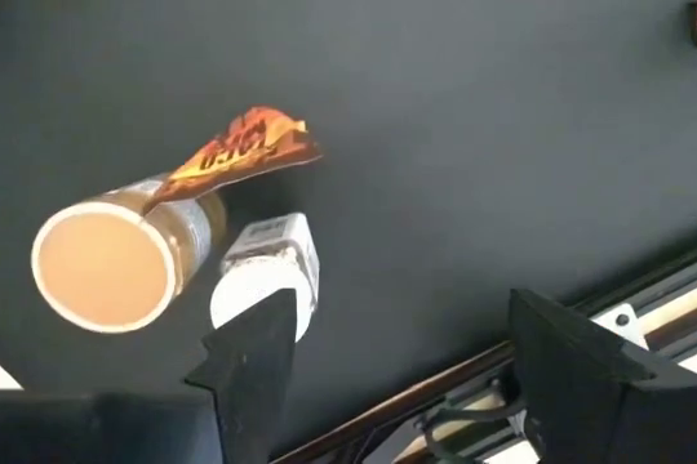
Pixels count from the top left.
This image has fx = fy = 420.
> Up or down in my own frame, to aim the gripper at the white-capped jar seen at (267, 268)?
down
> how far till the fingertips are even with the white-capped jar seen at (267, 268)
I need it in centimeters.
7.1 cm
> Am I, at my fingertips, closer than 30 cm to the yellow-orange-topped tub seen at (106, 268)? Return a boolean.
true
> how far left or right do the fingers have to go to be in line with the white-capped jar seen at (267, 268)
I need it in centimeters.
4.7 cm left
